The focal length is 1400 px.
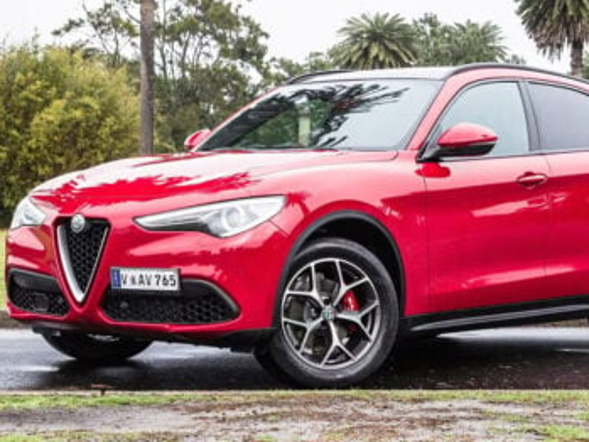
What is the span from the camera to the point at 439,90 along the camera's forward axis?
326 inches

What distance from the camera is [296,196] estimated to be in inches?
285

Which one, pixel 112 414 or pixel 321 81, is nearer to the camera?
pixel 112 414

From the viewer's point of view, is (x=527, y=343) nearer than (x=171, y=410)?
No

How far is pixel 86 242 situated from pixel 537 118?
3.10m

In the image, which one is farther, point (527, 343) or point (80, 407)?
point (527, 343)

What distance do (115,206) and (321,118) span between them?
5.46 feet

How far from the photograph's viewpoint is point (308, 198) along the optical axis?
727 centimetres

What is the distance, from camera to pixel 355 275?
24.6 feet

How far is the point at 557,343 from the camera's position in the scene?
33.9 feet

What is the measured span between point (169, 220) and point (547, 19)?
5096cm

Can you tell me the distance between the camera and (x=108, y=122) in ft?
193

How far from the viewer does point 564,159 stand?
8807 millimetres

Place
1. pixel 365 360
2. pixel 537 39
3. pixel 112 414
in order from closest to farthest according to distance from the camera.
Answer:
pixel 112 414
pixel 365 360
pixel 537 39

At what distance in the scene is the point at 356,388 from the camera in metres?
7.50

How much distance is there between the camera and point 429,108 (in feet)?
26.7

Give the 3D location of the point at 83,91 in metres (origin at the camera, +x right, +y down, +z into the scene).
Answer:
(-8.83, -5.42, 59.19)

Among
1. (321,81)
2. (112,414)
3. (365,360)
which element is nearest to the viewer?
(112,414)

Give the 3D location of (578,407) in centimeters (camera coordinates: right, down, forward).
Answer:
(131, 87, 647)

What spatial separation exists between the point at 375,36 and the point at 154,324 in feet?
202

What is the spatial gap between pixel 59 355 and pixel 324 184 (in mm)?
2847

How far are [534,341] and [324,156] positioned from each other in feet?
11.3

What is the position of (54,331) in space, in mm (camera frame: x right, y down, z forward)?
(-1338, 617, 7928)
